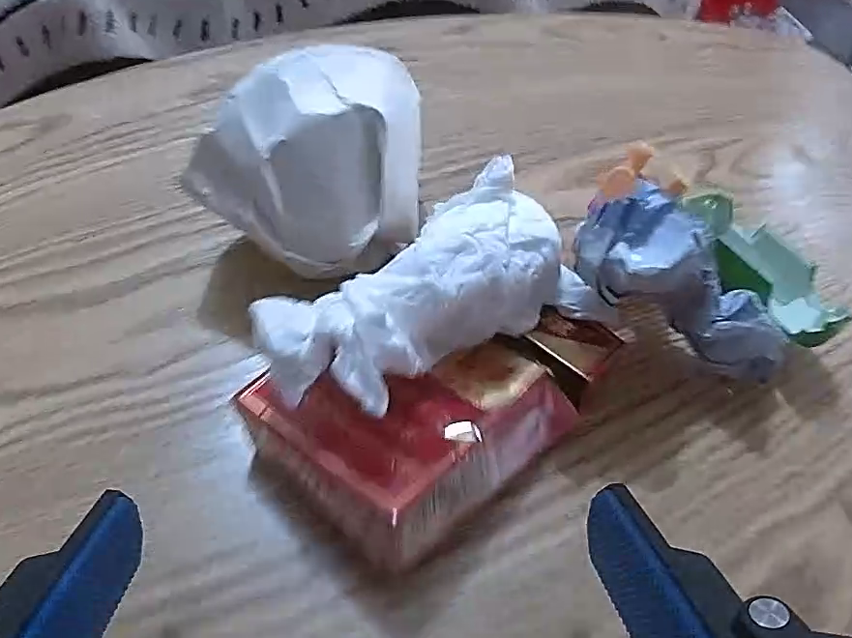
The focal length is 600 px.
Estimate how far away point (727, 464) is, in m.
0.156
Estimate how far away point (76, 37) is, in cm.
56.0
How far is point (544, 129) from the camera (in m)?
0.272
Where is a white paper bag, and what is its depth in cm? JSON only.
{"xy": [318, 158], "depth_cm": 16.0}
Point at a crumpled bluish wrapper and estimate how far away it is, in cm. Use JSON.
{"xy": [664, 275], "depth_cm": 13.3}
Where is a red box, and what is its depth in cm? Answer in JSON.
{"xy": [406, 449], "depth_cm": 12.8}
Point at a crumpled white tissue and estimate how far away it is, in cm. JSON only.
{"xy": [432, 295], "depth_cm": 13.1}
